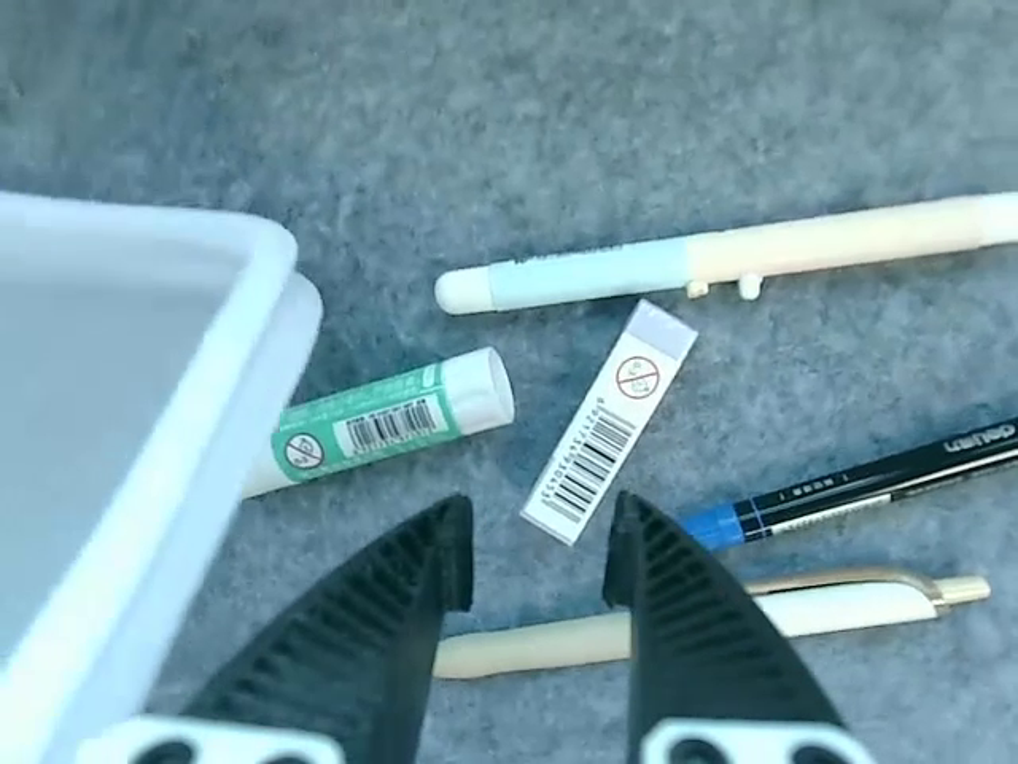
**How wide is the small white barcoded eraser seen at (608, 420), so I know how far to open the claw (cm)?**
Close to 1.6 centimetres.

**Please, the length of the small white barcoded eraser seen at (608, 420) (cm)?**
I'd say 6.0 centimetres.

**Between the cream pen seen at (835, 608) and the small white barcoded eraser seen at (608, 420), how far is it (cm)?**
About 7.1 centimetres apart.

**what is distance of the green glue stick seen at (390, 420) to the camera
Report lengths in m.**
Depth: 0.176 metres.

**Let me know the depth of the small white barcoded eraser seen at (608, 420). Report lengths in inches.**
Somewhere near 6.7 inches.

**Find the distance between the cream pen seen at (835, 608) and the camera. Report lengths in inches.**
The camera is 6.8 inches from the cream pen seen at (835, 608).

